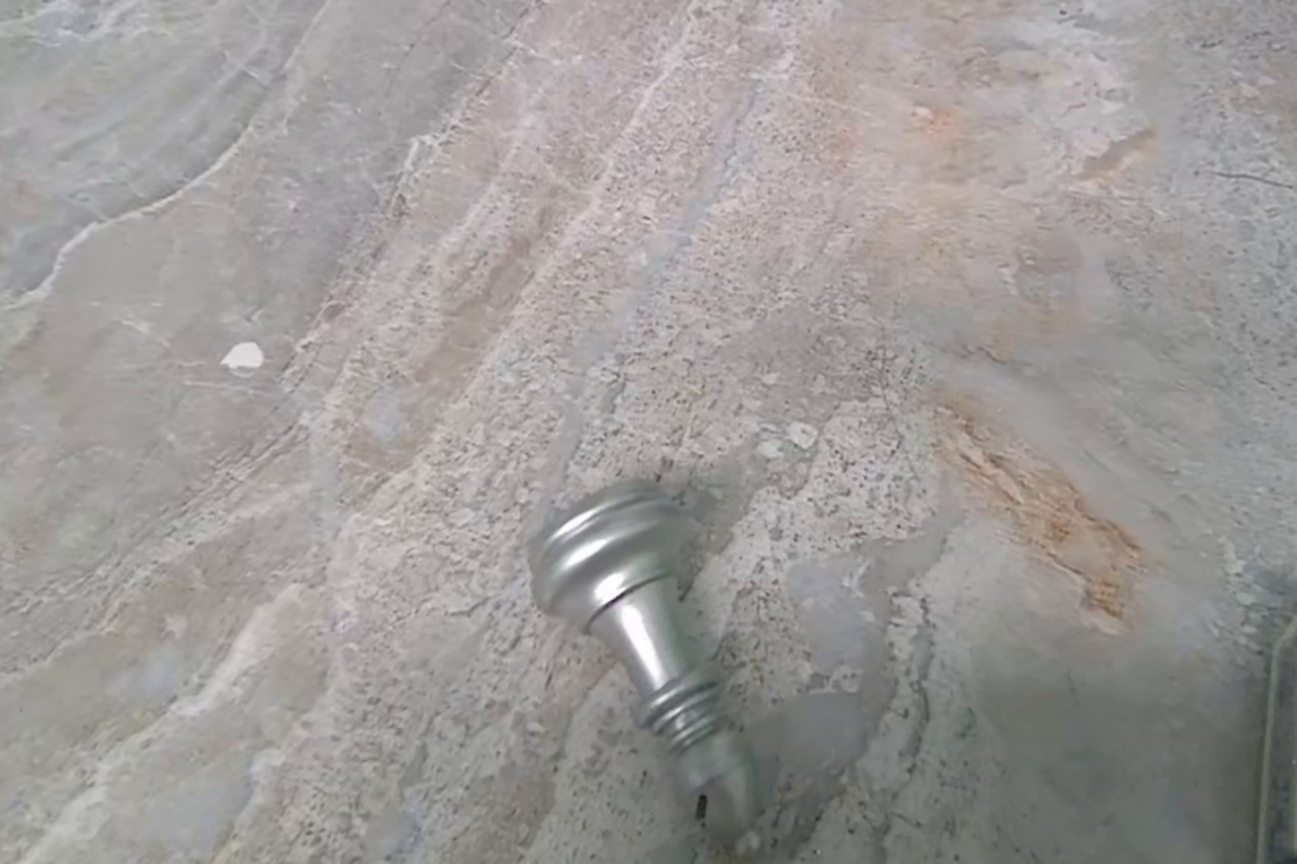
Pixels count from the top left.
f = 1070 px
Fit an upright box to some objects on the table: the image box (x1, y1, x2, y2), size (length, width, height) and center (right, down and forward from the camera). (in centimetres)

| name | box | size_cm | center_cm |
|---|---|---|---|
| silver metal bottle stopper | [529, 482, 763, 845] | [5.0, 2.7, 2.5] | [0.5, 3.1, 18.3] |

